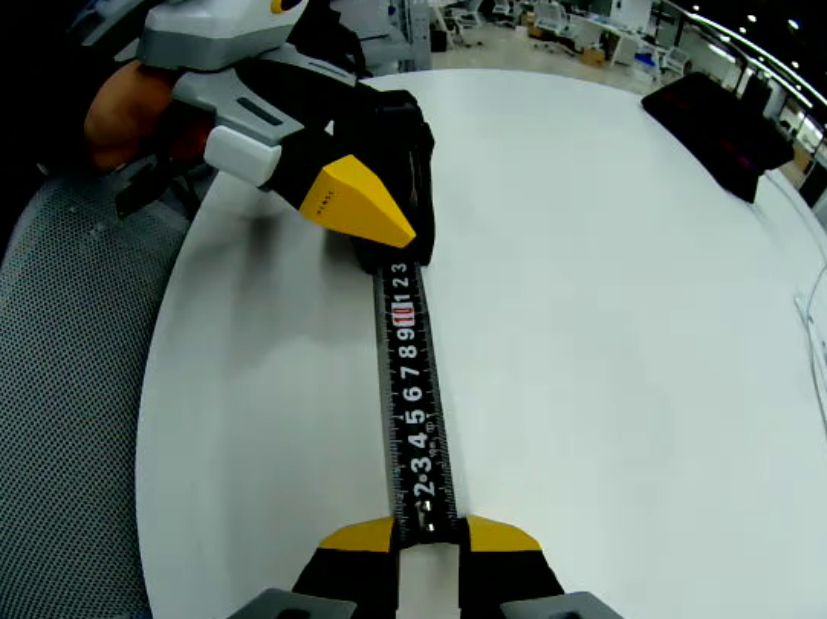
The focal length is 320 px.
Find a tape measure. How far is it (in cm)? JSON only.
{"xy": [424, 509], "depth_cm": 10.6}
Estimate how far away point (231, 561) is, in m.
0.119
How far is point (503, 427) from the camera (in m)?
0.144
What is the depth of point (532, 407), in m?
0.147
